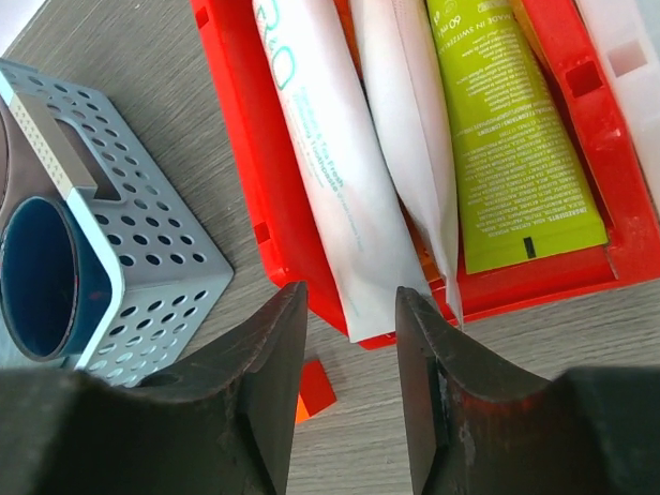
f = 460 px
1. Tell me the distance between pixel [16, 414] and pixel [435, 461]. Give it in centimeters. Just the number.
6.0
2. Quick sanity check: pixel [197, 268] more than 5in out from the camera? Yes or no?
yes
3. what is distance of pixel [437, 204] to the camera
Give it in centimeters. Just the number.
14.2
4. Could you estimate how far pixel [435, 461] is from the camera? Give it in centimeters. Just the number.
7.4
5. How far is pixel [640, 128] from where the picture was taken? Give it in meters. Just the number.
0.103
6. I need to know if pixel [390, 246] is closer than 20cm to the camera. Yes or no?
yes
